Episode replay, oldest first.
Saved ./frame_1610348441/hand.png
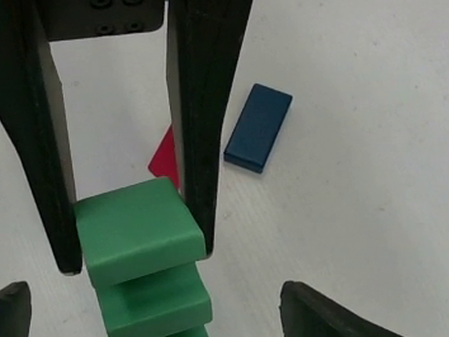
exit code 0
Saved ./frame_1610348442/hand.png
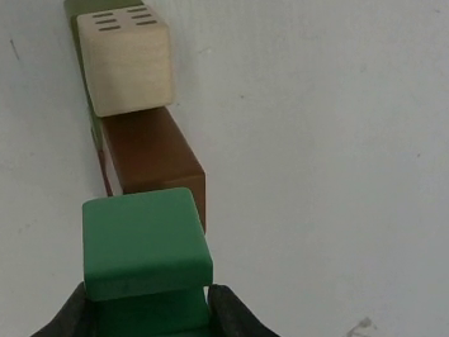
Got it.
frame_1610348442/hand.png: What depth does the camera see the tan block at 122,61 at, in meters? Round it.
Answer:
around 0.17 meters
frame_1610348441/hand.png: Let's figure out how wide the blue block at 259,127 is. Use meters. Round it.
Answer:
around 0.03 meters
